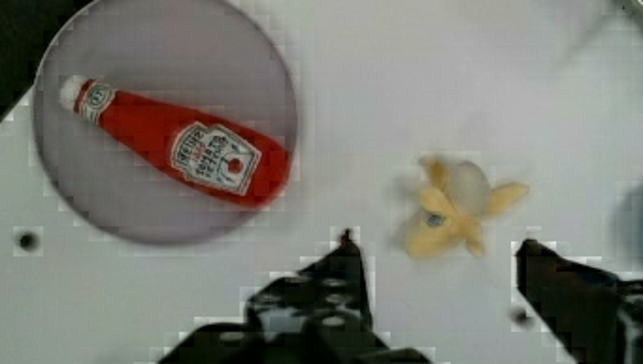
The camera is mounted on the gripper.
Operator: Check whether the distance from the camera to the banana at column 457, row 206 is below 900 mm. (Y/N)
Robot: Y
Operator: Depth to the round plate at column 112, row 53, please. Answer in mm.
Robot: 559 mm
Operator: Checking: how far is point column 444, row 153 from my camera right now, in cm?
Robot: 57.3 cm
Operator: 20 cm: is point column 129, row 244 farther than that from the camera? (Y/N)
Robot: Y
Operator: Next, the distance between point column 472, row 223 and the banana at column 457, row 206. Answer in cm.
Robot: 2.3 cm
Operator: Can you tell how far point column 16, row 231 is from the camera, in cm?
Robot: 57.9 cm
